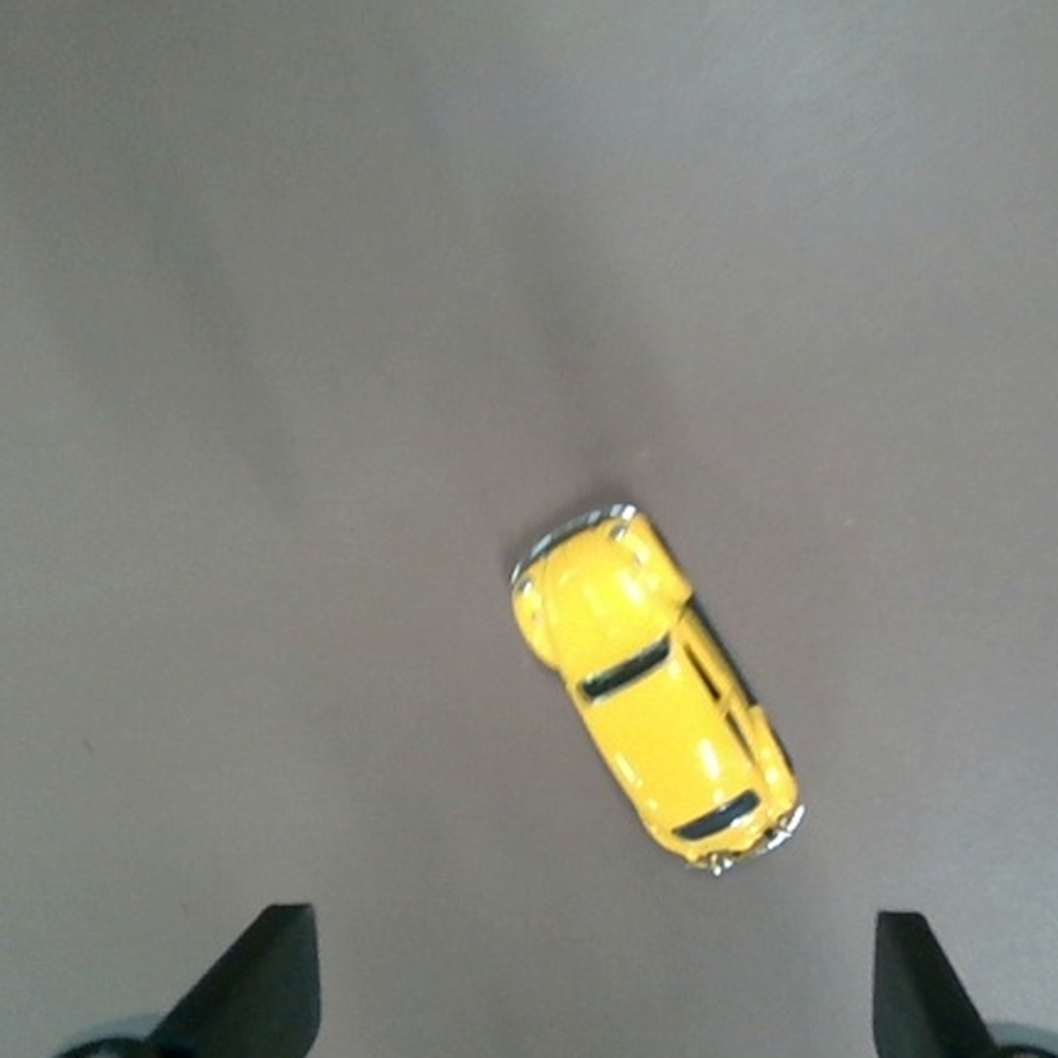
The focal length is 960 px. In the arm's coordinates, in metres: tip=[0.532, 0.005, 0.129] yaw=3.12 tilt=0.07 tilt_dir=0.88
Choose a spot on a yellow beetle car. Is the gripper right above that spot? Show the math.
Yellow beetle car: pixel (660, 690)
Where the gripper would land: (639, 752)
Error right in the image ≈ 0.006 m
Error up in the image ≈ 0.017 m
Image right, in the arm's axes = (cos(yaw), sin(yaw)) = (cos(3.12), sin(3.12)) = (-1.000, 0.022)
Image up, in the arm's axes = (-sin(yaw), cos(yaw)) = (-0.022, -1.000)
Move = error right × image right + error up × image up = 0.006 × (-1.000, 0.022) + 0.017 × (-0.022, -1.000) = (-0.006, -0.017) m
Target = tip + move = (0.532, 0.005) + (-0.006, -0.017) = (0.526, -0.012) m
Length of the move = √((-0.006)² + (-0.017)²) = 0.018 m
Lined up (within 0.02 m)? 0.018 < 0.02, so yes
